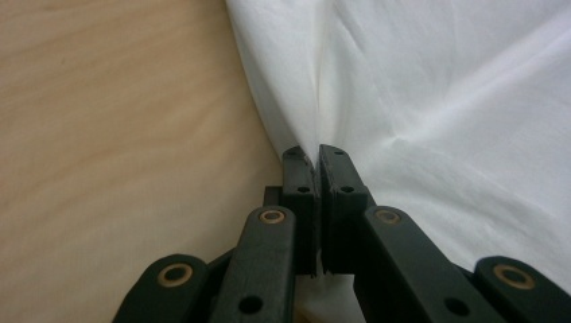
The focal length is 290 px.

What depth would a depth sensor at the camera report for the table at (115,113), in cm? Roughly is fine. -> About 13 cm
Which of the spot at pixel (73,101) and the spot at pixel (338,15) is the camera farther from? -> The spot at pixel (338,15)
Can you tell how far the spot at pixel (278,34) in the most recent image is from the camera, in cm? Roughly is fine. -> About 13 cm
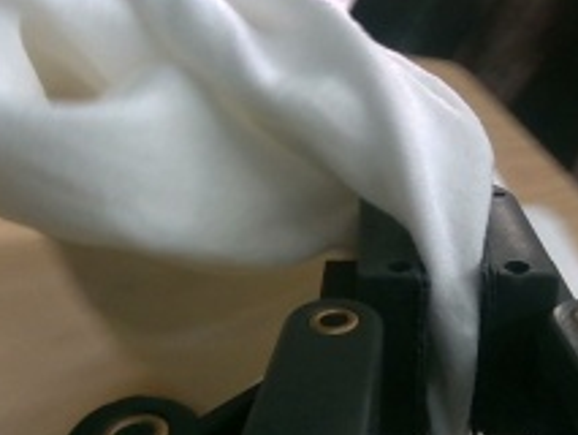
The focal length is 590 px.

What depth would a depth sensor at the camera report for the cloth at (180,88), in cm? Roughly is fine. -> About 10 cm
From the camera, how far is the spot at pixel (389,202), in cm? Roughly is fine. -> About 9 cm
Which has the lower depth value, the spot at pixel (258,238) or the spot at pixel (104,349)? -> The spot at pixel (258,238)
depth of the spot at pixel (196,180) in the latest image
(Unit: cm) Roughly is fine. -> About 10 cm
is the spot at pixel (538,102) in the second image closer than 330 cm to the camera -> Yes
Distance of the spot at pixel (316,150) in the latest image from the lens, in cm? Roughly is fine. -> About 10 cm
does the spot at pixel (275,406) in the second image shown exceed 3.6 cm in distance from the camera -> Yes
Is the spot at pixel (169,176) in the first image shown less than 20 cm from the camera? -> Yes
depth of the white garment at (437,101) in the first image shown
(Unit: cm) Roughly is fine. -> About 14 cm
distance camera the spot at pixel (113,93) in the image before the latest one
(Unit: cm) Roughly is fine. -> About 13 cm
